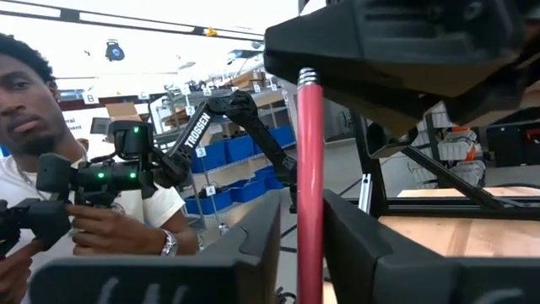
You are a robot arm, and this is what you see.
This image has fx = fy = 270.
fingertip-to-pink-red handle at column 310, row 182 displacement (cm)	right by 0.3, then up by 1.4, then back by 1.4
